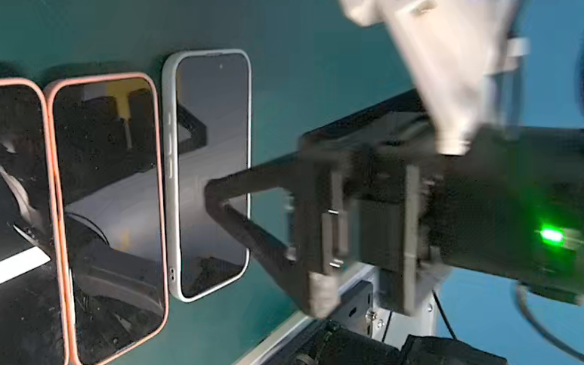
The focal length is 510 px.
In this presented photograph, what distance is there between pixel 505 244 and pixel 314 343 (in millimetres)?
288

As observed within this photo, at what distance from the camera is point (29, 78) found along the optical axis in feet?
0.684

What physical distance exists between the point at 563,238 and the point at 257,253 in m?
0.113

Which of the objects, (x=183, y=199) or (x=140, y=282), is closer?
(x=140, y=282)

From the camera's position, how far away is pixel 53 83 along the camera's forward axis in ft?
0.734

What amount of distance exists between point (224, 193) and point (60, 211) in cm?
8.3

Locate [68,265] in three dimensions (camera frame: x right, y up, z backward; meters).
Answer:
(-0.116, -0.042, -0.245)

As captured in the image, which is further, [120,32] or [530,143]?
[120,32]

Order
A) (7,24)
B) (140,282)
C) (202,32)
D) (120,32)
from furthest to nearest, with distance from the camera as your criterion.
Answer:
(202,32) > (140,282) > (120,32) > (7,24)

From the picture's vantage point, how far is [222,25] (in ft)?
1.082

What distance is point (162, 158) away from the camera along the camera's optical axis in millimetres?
300

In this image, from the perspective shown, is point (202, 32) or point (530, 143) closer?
point (530, 143)

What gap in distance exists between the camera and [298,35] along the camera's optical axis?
1.331 feet

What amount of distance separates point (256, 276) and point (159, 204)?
0.132 meters

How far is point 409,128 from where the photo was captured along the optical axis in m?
0.232

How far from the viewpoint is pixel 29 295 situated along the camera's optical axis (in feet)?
0.745

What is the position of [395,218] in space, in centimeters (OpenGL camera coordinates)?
(3.5, -1.3, -21.4)

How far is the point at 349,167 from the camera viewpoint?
0.215 metres

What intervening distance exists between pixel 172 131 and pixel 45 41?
96mm

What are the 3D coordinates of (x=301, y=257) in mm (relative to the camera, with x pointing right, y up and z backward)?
(1, -29, -219)

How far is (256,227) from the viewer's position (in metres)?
0.254

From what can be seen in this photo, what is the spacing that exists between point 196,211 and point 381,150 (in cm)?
14.9

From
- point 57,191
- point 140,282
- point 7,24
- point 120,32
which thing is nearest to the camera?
point 7,24
